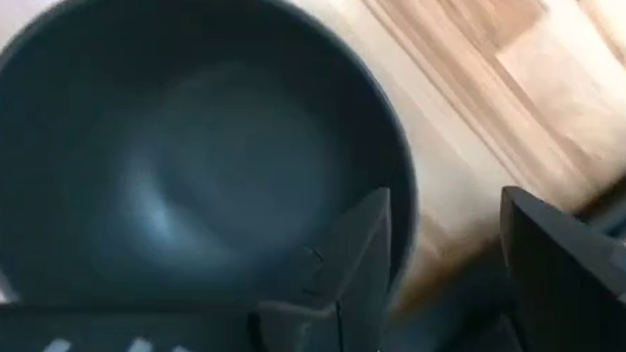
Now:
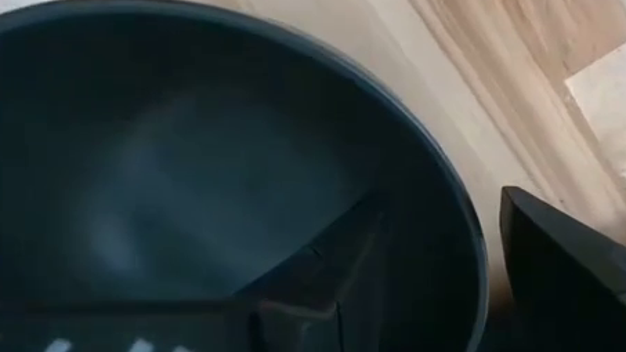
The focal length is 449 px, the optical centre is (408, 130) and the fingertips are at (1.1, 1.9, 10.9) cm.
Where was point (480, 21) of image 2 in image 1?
[420, 14]
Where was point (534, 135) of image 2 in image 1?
[480, 105]
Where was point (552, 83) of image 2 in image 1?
[486, 59]
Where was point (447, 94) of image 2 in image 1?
[402, 76]
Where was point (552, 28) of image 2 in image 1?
[477, 14]
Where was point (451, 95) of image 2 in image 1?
[406, 76]
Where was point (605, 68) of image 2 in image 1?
[527, 42]
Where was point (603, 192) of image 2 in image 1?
[549, 152]
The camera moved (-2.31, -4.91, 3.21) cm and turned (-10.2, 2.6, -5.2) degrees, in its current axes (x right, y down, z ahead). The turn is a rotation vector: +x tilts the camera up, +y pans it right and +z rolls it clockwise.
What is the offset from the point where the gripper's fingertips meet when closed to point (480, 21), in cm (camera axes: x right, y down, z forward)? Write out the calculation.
Same point in image 1: (420, 14)
Lens distortion: small
Without the rotation = (420, 14) rotated by (10.2, -2.6, 5.2) degrees = (415, -75)
Disparity in y = -75 - 21 = -96 px
Pixels from centre = -75 - 130 = -205 px
Depth = (focal length × move down - pixels from centre × move ahead) / disparity = (449 × (-4.91) - (-205) × 3.21) / (-96) = (-2204.59 - (-658.05)) / (-96) = -1546.54 / (-96) = 16.1 cm
Right of the camera = (x - centre x) × depth / focal length = (480 - 408) × 16.1 / 449 = 2.6 cm
Down from the camera = (y - centre y) × depth / focal length = (21 - 130) × 16.1 / 449 = -3.9 cm
Offset = (right, down, depth) - fingertips = (2.6, -3.9, 16.1) - (1.1, 1.9, 10.9) = (1.5, -5.8, 5.2) cm
Would the fingertips close on that exact spot? no
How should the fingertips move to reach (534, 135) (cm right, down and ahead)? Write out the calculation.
Same point in image 1: (480, 105)
Lens distortion: small
Without the rotation = (480, 105) rotated by (10.2, -2.6, 5.2) degrees = (466, 30)
Disparity in y = 30 - 135 = -105 px
Pixels from centre = 30 - 130 = -100 px
Depth = (focal length × move down - pixels from centre × move ahead) / disparity = (449 × (-4.91) - (-100) × 3.21) / (-105) = (-2204.59 - (-321)) / (-105) = -1883.59 / (-105) = 17.9 cm
Right of the camera = (x - centre x) × depth / focal length = (534 - 408) × 17.9 / 449 = 5.0 cm
Down from the camera = (y - centre y) × depth / focal length = (135 - 130) × 17.9 / 449 = 0.2 cm
Offset = (right, down, depth) - fingertips = (5.0, 0.2, 17.9) - (1.1, 1.9, 10.9) = (3.9, -1.7, 7.0) cm
Would the fingertips close on that exact spot? no
